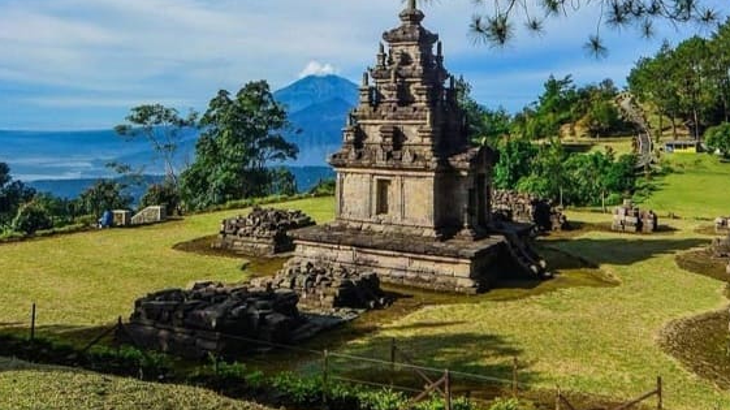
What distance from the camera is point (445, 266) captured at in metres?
17.5

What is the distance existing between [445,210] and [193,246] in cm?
1024

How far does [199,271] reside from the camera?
19844 mm

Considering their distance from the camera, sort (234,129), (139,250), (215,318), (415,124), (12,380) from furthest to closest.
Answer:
(234,129)
(139,250)
(415,124)
(215,318)
(12,380)

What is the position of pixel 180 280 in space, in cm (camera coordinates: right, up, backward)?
(-534, -219, -1865)

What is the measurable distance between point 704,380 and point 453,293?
7.43 meters

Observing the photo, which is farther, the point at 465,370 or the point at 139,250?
the point at 139,250

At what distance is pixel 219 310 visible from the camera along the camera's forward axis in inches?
478

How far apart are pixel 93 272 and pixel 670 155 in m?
50.7

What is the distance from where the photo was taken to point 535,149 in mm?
46994

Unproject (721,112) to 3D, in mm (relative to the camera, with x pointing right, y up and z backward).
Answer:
(36585, 9489, -62795)

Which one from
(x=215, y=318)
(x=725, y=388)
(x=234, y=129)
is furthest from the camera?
(x=234, y=129)

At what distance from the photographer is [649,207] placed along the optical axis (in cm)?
3644

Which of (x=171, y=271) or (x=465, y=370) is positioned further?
(x=171, y=271)

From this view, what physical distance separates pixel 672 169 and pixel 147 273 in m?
41.7

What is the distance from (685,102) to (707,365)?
56.8m

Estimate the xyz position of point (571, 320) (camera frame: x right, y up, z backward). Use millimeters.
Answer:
(4604, -2577, -13788)

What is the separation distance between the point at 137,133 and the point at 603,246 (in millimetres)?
37669

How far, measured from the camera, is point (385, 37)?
65.5 ft

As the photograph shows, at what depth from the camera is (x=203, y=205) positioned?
4350cm

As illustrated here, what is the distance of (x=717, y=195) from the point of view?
1503 inches

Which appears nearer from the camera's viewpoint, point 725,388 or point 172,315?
point 725,388

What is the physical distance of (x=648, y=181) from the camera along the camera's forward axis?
4407 cm
